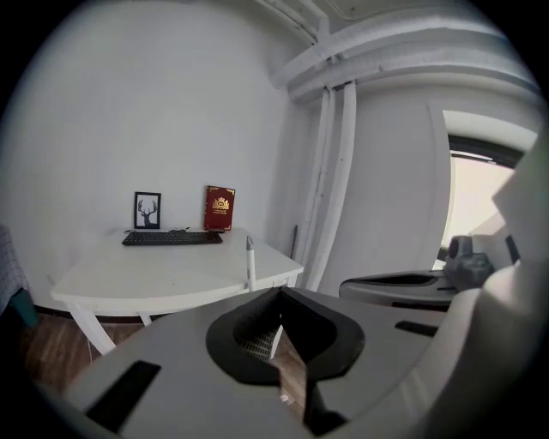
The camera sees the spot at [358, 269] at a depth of 79 centimetres.
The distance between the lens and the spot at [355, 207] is 83 centimetres.
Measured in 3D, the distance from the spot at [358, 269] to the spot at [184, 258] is 101 centimetres.
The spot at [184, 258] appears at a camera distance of 39 centimetres.
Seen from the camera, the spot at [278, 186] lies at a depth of 107 centimetres.
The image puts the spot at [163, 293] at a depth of 22 centimetres.
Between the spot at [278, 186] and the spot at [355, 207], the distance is 62 centimetres.
